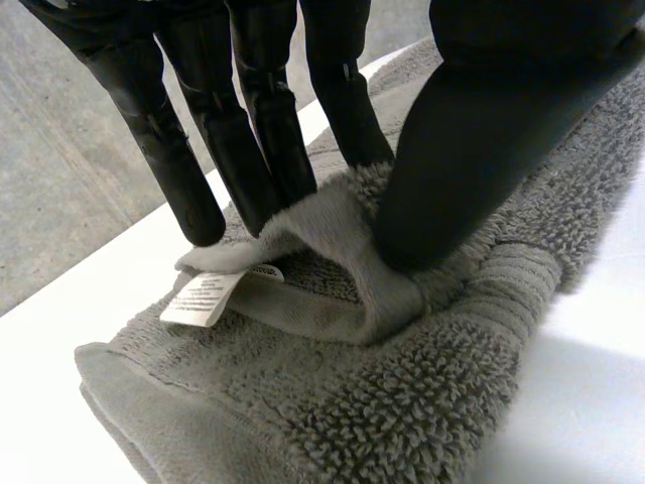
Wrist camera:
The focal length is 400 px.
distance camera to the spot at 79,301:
16.5 inches
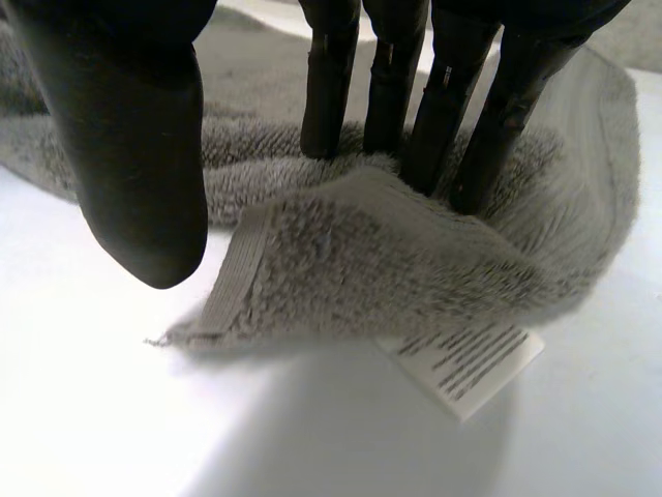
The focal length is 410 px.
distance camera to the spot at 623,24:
21.2 inches
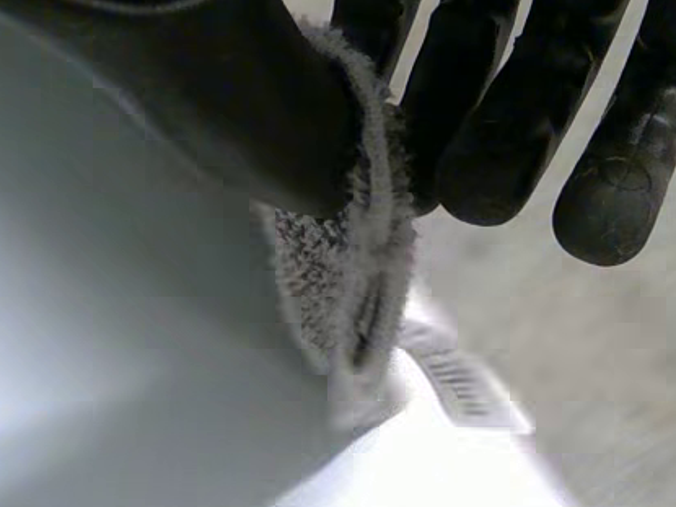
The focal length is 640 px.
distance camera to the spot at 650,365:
20.7 inches
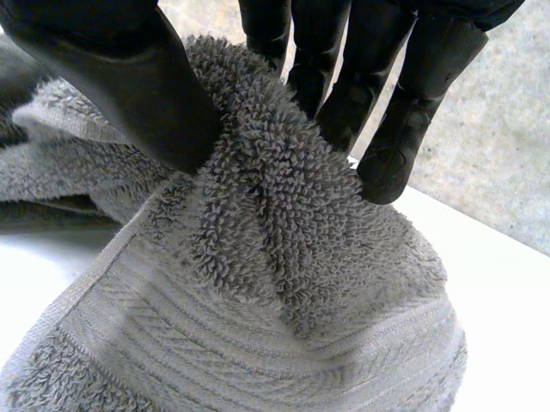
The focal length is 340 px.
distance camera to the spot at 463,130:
23.3 inches
